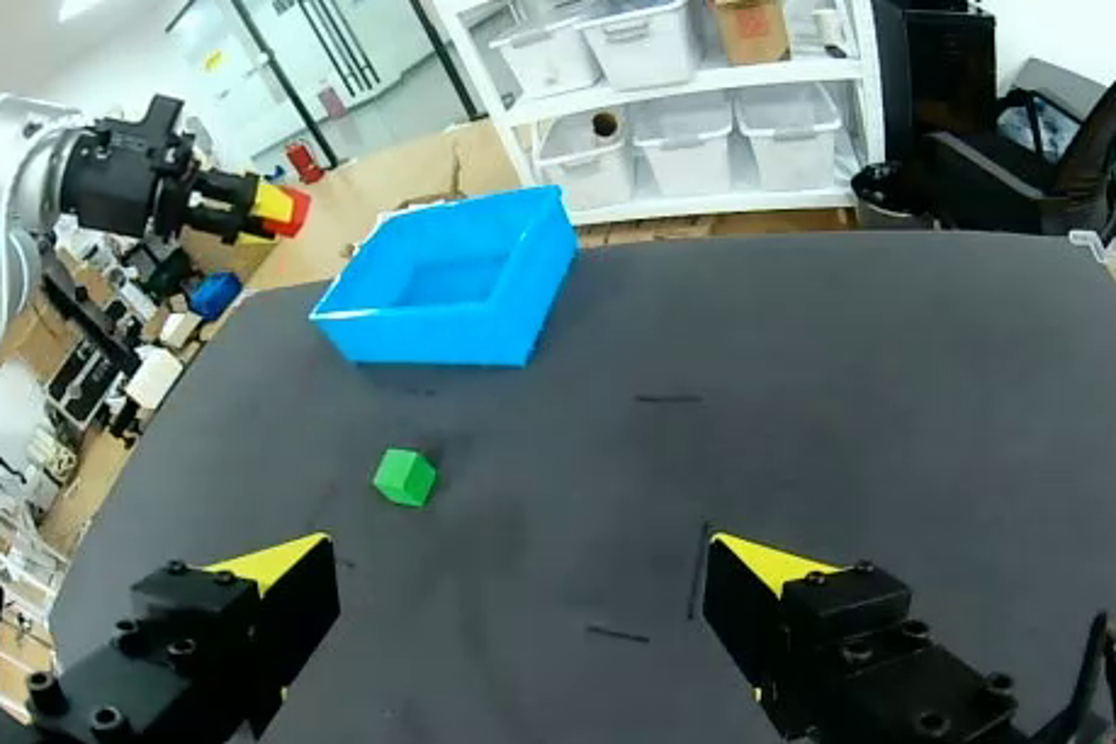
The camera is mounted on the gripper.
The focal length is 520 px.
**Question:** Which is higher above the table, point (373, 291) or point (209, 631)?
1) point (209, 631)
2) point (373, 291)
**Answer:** 1)

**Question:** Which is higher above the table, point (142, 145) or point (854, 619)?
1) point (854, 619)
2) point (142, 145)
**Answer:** 2)

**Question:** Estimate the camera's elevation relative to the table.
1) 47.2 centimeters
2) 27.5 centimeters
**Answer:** 2)

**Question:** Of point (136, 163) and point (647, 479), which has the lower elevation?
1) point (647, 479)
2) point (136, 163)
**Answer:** 1)

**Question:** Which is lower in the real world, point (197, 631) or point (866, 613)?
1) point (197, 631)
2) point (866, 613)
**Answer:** 2)

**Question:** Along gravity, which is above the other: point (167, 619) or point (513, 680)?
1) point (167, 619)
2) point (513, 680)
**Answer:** 1)

